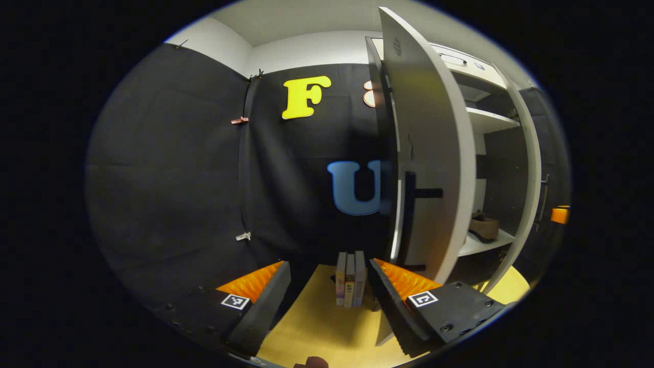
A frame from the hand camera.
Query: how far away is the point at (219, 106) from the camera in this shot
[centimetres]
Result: 63.2 cm
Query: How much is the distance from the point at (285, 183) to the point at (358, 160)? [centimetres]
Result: 42.4 cm
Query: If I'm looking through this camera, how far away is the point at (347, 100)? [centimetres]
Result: 81.9 cm
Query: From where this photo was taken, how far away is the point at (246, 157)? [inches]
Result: 32.7 in
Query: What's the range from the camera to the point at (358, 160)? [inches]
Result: 33.4 in
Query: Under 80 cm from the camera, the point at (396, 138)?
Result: yes
